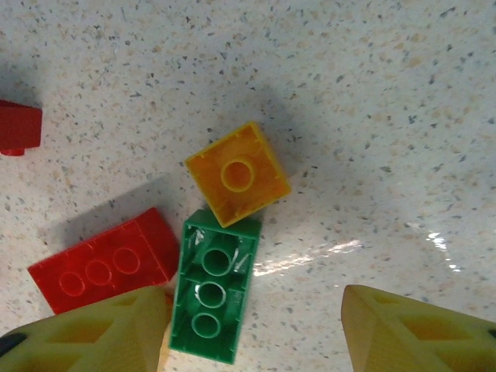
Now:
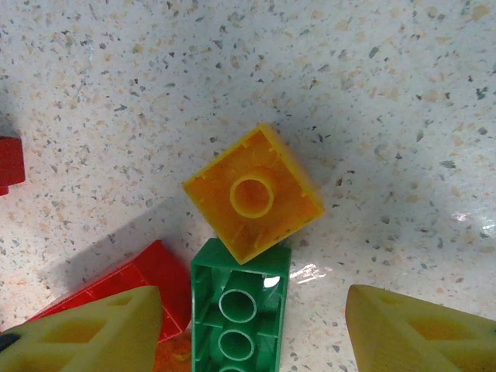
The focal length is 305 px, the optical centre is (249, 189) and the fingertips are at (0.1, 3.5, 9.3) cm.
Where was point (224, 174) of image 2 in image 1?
[217, 157]
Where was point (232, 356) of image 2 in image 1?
[206, 304]
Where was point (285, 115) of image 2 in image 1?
[269, 118]
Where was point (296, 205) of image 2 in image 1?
[270, 186]
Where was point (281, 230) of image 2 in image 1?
[257, 203]
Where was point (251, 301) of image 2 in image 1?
[227, 258]
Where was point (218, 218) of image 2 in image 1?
[209, 190]
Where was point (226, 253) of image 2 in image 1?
[212, 218]
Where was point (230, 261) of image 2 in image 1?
[214, 224]
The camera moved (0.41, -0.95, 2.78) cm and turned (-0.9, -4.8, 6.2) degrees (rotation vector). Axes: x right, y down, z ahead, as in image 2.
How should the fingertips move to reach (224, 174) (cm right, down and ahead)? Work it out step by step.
Match in image 1: (217, 157)
Lens distortion: small
Corrected for the turn = (217, 157) rotated by (0.9, 4.8, -6.2) degrees = (239, 155)
Shift in y = 155 - 174 = -19 px
Pixels from centre = 155 - 189 = -34 px
Depth = (focal length × move down - pixels from centre × move ahead) / shift = (305 × (-0.95) - (-34) × 2.78) / (-19) = (-289.75 - (-94.52)) / (-19) = -195.23 / (-19) = 10.3 cm
Right of the camera = (x - centre x) × depth / focal length = (224 - 249) × 10.3 / 305 = -0.8 cm
Down from the camera = (y - centre y) × depth / focal length = (174 - 189) × 10.3 / 305 = -0.5 cm
From the fingertips = (right, down, depth) - fingertips = (-0.8, -0.5, 10.3) - (0.1, 3.5, 9.3) = (-0.9, -4.0, 1.0) cm
Between the fingers? no
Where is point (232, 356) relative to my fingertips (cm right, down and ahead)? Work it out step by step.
Match in image 1: (206, 304)
Lens distortion: small
Corrected for the turn = (206, 304) rotated by (0.9, 4.8, -6.2) degrees = (244, 300)
Shift in y = 300 - 356 = -56 px
Pixels from centre = 300 - 189 = 111 px
Depth = (focal length × move down - pixels from centre × move ahead) / shift = (305 × (-0.95) - 111 × 2.78) / (-56) = (-289.75 - 308.58) / (-56) = -598.33 / (-56) = 10.7 cm
Right of the camera = (x - centre x) × depth / focal length = (232 - 249) × 10.7 / 305 = -0.6 cm
Down from the camera = (y - centre y) × depth / focal length = (356 - 189) × 10.7 / 305 = 5.9 cm
From the fingertips = (right, down, depth) - fingertips = (-0.6, 5.9, 10.7) - (0.1, 3.5, 9.3) = (-0.7, 2.4, 1.4) cm
Between the fingers? no
